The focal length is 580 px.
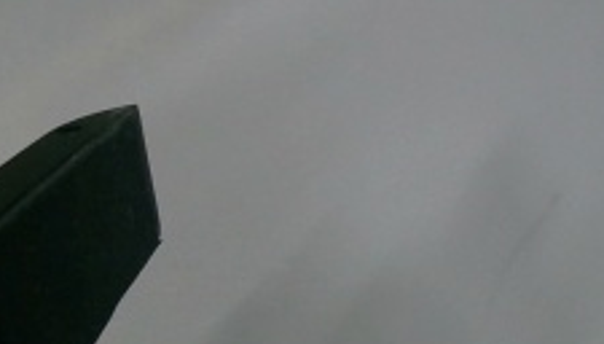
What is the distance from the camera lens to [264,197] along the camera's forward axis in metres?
0.150

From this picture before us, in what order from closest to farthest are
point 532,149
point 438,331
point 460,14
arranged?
point 438,331
point 532,149
point 460,14

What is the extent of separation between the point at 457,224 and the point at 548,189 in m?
0.027

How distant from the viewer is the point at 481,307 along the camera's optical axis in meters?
0.133

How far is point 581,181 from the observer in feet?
0.484

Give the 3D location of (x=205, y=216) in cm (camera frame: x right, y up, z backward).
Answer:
(-2.3, -1.1, -14.9)

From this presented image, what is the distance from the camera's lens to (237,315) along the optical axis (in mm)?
136

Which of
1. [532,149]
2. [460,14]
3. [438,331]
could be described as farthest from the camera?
[460,14]

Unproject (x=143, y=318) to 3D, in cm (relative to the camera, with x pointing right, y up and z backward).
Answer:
(-3.5, -3.3, -13.7)

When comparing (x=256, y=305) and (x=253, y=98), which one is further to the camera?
(x=253, y=98)

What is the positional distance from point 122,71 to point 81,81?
0.011 metres

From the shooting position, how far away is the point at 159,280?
0.141 meters

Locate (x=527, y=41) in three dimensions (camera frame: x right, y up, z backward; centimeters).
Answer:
(7.0, 4.0, -17.2)

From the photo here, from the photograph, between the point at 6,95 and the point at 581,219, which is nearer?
the point at 581,219

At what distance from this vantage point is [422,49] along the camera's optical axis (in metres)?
0.172

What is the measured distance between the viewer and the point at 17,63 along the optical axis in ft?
0.577

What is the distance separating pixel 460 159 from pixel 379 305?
0.149 ft

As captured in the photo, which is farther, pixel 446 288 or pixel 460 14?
pixel 460 14

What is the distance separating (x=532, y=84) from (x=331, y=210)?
7.2 cm

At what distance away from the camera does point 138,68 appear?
0.173 meters

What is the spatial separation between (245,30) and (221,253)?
0.234 feet

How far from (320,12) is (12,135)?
0.303 ft

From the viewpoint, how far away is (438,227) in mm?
144
